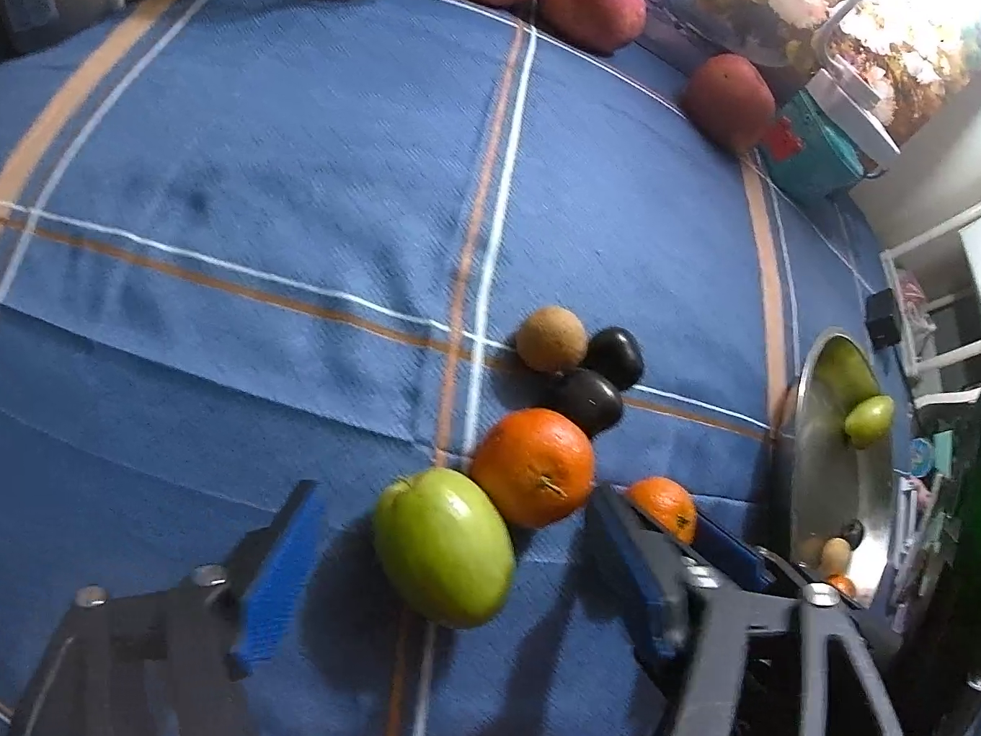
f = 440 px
Q: To centre the metal bowl at 818,464 in the photo, should the camera be panned right or left?
A: right
Q: In a vertically flipped version of this photo, is the metal bowl at 818,464 on the right or left?
A: right
